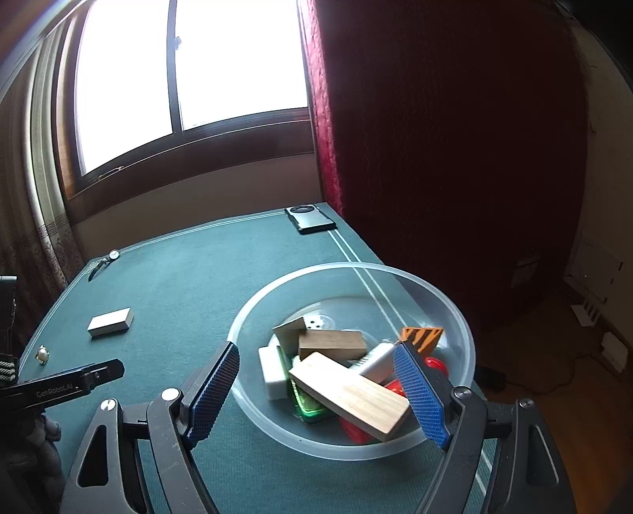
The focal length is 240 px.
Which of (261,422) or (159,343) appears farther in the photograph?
(159,343)

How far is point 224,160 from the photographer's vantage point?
2.159 ft

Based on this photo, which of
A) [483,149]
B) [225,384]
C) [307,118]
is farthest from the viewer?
[307,118]

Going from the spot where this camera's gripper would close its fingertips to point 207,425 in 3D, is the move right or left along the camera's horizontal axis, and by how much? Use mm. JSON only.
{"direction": "left", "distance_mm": 41}

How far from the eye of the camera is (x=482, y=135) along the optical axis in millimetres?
495

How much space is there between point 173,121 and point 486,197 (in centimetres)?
109.0

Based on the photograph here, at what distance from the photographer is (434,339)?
0.198 meters

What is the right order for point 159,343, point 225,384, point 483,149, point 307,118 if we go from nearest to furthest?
point 225,384 → point 159,343 → point 483,149 → point 307,118

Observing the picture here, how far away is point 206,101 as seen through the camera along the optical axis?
63.8 cm

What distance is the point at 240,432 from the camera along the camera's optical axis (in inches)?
6.53

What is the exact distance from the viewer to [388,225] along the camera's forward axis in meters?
0.578

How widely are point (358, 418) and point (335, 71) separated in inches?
23.01

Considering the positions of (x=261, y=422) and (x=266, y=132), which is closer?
(x=261, y=422)

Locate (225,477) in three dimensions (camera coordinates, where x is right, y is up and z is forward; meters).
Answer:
(-0.071, -0.153, 0.131)

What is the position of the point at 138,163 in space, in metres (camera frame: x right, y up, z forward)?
(-0.599, 0.385, 0.584)

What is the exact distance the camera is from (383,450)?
0.399 ft

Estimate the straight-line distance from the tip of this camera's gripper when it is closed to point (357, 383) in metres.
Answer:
0.053

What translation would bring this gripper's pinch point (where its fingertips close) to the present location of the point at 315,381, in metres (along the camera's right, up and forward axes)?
(-0.003, -0.038, 0.035)

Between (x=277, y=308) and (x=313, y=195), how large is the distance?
1.902 ft

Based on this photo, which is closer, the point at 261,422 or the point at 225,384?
the point at 225,384

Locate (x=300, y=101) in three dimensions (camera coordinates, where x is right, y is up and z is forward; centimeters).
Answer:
(-6.5, 65.1, 72.3)

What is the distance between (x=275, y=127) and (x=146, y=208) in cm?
51.4

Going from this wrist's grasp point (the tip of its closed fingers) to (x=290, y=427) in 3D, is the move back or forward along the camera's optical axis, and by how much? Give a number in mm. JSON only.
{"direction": "forward", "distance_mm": 40}

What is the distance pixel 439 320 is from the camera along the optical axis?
239mm

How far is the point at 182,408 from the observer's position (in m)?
0.064

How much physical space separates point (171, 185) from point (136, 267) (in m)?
0.366

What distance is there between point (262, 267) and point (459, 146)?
58.9 centimetres
